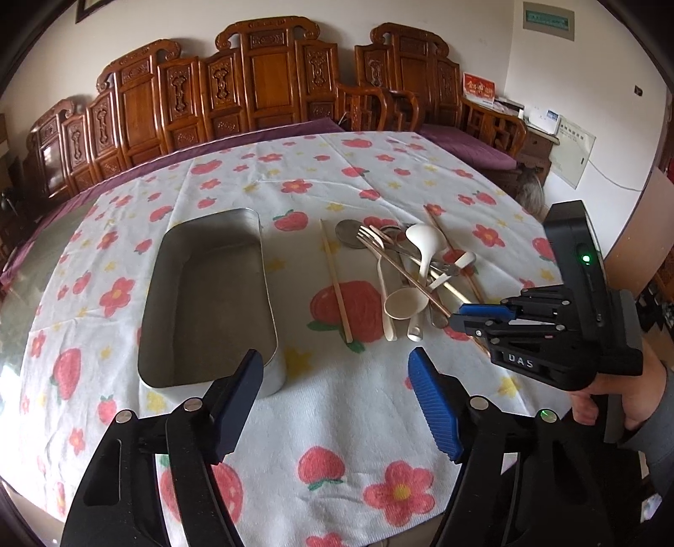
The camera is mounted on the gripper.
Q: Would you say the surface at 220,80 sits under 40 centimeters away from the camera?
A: No.
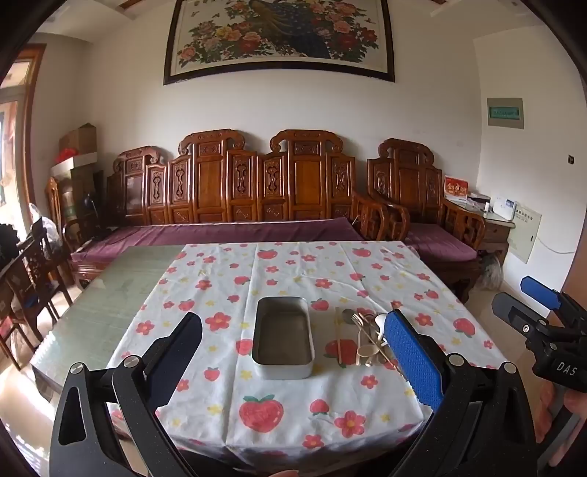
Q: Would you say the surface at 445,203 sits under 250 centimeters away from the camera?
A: Yes.
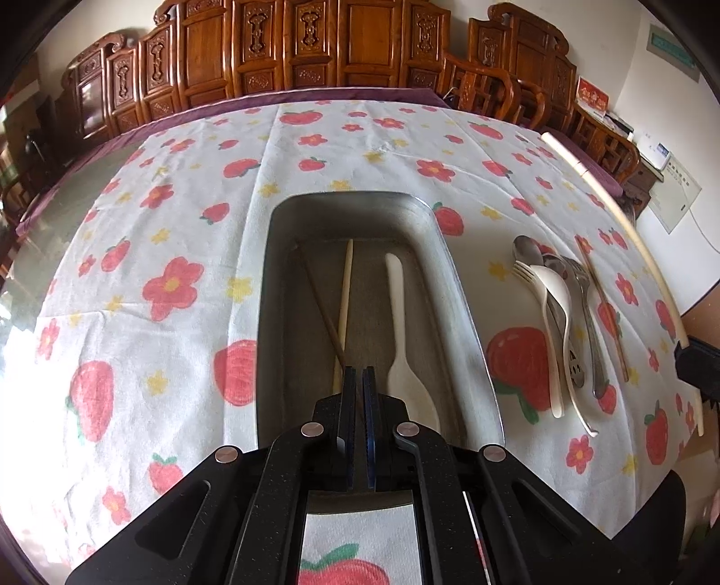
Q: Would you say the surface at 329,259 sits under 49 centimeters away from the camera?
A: Yes.
